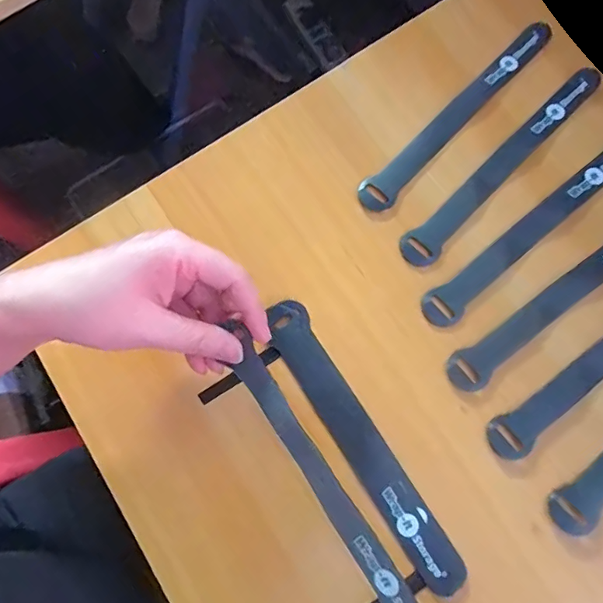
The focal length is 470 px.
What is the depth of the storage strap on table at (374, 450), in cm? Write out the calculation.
Edge pixels: (276, 305), (454, 592)
True size ~ 21.3 cm
Size in pixels = sqrt((454 - 276)**2 + (592 - 305)**2) = 338 px
Depth = focal length * true size / size in pixels = 470 * 21.3 / 338 = 29.6 cm
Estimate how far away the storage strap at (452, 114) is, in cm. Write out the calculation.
Edge pixels: (547, 24), (363, 208)
True size ~ 19.6 cm
Size in pixels = sqrt((547 - 363)**2 + (208 - 24)**2) = 260 px
Depth = focal length * true size / size in pixels = 470 * 19.6 / 260 = 35.4 cm
